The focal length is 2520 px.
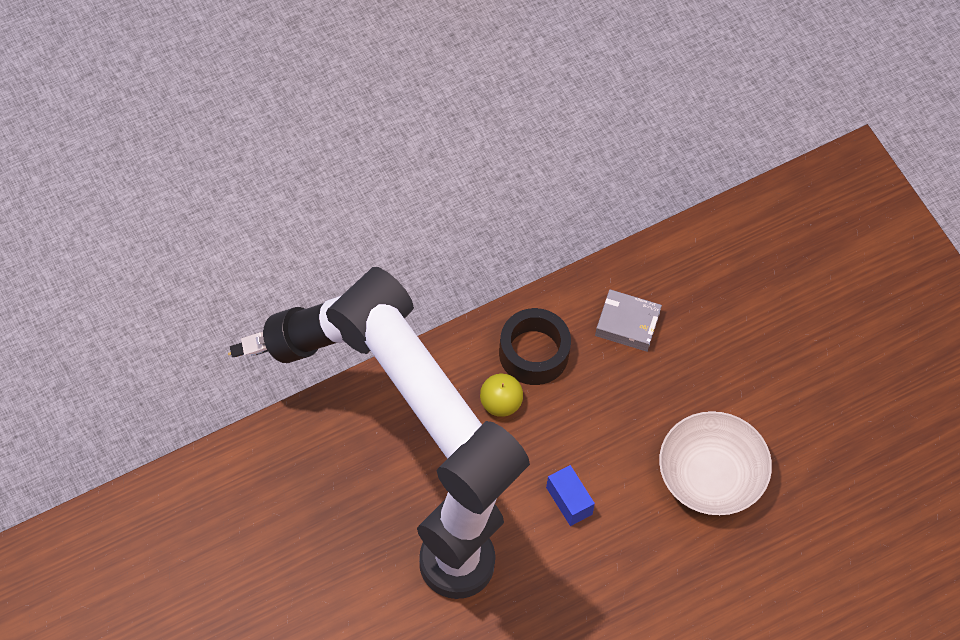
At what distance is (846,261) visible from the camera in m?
3.961

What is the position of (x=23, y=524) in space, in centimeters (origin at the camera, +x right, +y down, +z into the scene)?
(-67.0, 30.0, 370.4)

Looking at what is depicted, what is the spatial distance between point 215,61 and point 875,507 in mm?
1951

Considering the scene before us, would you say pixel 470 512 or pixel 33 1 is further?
pixel 33 1

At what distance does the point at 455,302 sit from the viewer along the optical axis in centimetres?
492.0

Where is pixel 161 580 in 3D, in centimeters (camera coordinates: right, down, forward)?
(-46.4, 37.9, 367.4)

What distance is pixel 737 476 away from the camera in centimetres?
378.3

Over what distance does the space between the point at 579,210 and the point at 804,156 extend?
3.387 feet

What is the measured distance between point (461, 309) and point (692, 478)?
1217 millimetres

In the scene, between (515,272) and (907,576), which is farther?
(515,272)

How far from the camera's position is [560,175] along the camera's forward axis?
505.8 centimetres

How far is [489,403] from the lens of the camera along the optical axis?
377.5 cm

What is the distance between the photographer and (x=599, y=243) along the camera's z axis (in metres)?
4.992

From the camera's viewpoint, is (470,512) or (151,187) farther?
(151,187)

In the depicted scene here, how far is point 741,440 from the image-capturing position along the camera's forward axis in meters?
3.792

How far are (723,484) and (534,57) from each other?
1.630 metres

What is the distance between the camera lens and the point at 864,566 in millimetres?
3731
